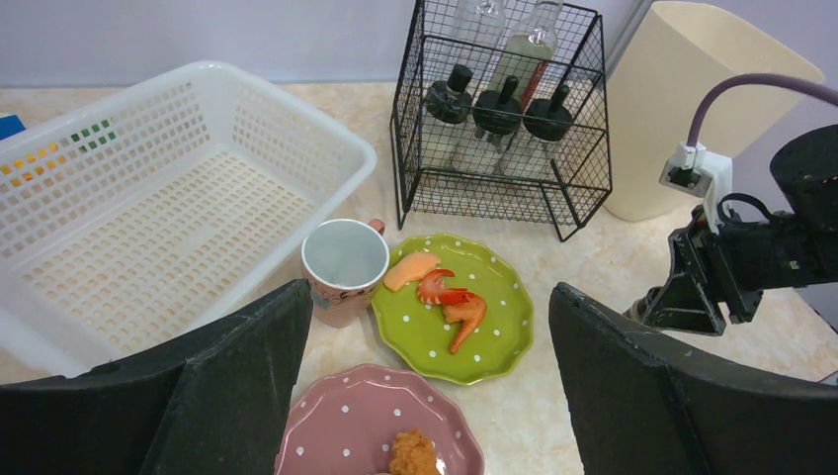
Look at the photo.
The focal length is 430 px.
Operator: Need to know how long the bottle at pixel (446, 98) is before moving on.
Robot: about 12.8cm
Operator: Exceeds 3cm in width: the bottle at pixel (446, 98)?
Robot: yes
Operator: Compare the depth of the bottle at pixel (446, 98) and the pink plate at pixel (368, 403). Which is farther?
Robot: the bottle
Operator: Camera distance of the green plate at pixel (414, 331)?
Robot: about 47.2cm
